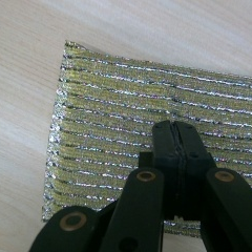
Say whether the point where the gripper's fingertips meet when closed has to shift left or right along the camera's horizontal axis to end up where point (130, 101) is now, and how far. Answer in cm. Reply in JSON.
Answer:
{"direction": "left", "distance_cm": 1.9}

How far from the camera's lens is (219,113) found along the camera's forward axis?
118mm

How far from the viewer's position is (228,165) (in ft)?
0.382

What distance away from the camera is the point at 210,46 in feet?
0.442

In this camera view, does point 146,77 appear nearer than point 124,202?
No

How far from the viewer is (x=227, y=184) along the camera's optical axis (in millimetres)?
65

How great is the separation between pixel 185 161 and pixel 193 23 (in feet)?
0.320

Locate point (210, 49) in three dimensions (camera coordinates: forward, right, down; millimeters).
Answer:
(135, 52, -47)

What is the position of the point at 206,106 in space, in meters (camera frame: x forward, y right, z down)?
(0.119, 0.043, -0.010)

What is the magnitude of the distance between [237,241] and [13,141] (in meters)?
0.137

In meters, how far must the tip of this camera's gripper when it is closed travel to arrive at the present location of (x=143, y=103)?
0.025

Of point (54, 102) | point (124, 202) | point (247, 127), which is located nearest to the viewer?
point (124, 202)

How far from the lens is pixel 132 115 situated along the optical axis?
124mm

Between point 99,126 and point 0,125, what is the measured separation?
0.066 meters

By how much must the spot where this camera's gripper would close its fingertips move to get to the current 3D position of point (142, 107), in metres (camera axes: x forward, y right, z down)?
(0.012, -0.013, -0.016)

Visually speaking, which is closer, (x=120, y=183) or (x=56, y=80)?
(x=120, y=183)

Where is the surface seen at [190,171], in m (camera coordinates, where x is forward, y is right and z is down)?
(0.075, 0.022, 0.015)

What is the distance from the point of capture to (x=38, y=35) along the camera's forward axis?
0.148 meters

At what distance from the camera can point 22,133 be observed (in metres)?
0.147

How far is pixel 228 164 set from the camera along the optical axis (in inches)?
4.58

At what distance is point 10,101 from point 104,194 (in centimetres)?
8.3

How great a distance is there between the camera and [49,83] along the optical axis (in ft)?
0.478

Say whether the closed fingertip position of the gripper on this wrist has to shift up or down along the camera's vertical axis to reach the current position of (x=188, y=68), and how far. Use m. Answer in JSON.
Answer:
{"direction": "up", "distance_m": 0.038}

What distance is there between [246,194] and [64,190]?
0.308 ft

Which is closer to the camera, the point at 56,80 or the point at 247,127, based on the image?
the point at 247,127

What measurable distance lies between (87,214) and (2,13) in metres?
0.145

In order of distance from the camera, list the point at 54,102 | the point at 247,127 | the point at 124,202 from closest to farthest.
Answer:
the point at 124,202, the point at 247,127, the point at 54,102
